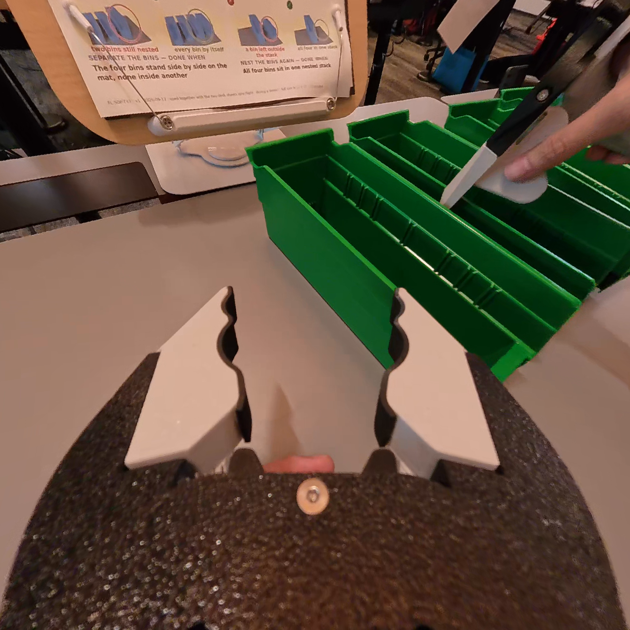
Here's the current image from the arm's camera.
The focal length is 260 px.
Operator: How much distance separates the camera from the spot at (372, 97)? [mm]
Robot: The camera is 2114 mm from the spot at (372, 97).
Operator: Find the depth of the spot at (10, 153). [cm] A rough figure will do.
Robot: I'd estimate 110 cm.
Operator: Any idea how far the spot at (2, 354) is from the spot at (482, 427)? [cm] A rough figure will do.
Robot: About 35 cm, straight-line.
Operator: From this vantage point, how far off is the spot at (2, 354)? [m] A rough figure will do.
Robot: Maybe 0.23 m.
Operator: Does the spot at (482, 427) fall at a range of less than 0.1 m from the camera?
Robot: Yes.
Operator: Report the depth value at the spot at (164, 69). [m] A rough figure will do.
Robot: Close to 0.25 m.
